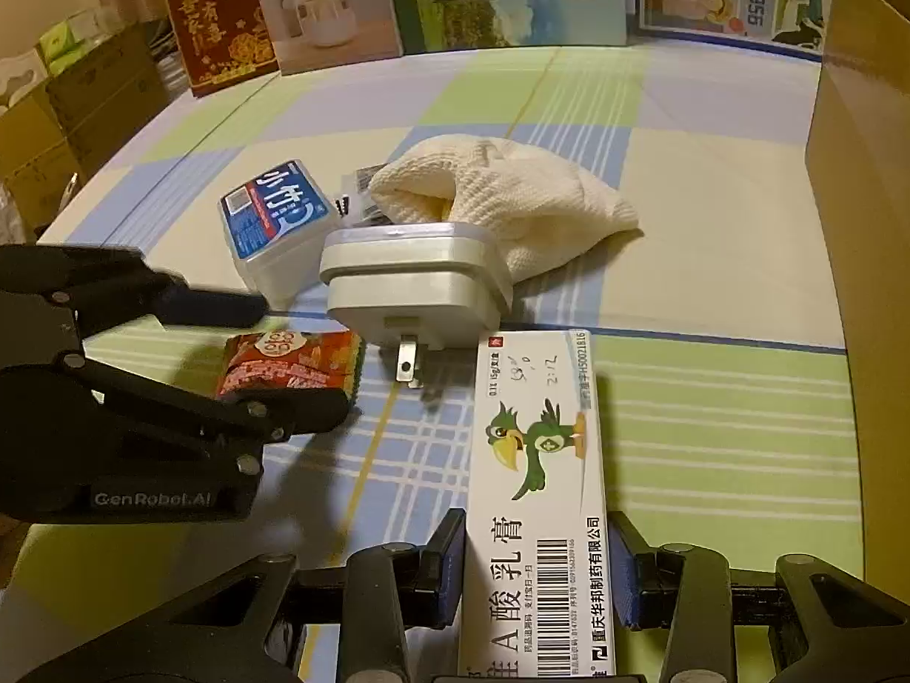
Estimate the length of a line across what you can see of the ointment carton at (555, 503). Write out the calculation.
True size ~ 3.5 cm
Edges: (467, 505), (605, 503)
Size in pixels = sqrt((605 - 467)**2 + (505 - 503)**2) = 138 px
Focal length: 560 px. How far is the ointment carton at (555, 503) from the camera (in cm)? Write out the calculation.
Depth = focal length * true size / size in pixels = 560 * 3.5 / 138 = 14.2 cm
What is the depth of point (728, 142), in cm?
30.7
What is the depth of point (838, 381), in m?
0.200
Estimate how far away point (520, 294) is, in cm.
23.8
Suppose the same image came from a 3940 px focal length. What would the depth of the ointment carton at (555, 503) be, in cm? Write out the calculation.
Depth = focal length * true size / size in pixels = 3940 * 3.5 / 138 = 99.9 cm
